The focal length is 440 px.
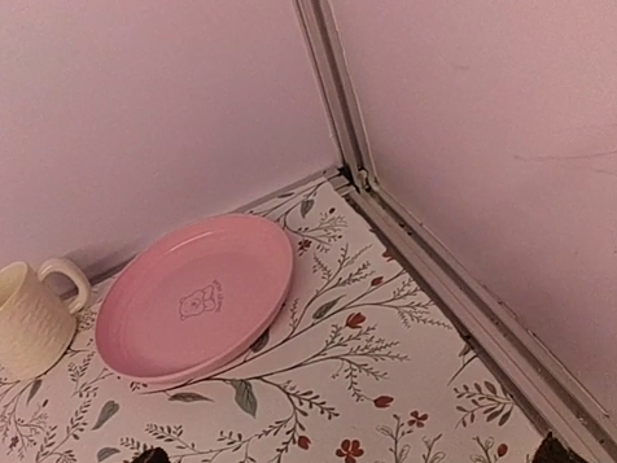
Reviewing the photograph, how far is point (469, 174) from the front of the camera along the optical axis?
0.312 meters

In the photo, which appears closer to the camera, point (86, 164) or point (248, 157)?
point (86, 164)

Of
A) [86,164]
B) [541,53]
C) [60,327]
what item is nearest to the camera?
[541,53]

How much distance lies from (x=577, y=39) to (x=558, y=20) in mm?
14

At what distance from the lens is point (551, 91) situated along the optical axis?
193 millimetres

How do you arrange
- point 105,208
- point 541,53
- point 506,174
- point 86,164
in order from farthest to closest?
point 105,208 > point 86,164 > point 506,174 > point 541,53

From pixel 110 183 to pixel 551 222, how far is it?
443 millimetres

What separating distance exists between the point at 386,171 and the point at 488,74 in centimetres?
25.4

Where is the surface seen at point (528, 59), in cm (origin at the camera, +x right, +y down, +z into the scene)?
(11.2, -9.2, 19.9)

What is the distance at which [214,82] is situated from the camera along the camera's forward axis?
45.9 cm

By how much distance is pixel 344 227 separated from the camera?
0.420 m

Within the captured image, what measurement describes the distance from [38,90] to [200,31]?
0.608ft

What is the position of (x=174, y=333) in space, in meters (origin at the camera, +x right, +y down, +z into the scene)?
(-0.118, 0.088, 0.367)

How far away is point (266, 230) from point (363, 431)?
8.45 inches

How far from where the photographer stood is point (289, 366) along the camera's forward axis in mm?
310

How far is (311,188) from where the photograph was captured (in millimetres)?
495

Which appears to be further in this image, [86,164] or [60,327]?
[86,164]

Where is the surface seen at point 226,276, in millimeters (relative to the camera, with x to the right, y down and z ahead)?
(-77, 42, 405)

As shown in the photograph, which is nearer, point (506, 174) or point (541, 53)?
point (541, 53)

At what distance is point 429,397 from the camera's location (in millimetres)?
256

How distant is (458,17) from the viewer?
0.239m

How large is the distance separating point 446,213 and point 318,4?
0.256 meters

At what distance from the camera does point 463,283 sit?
336 mm
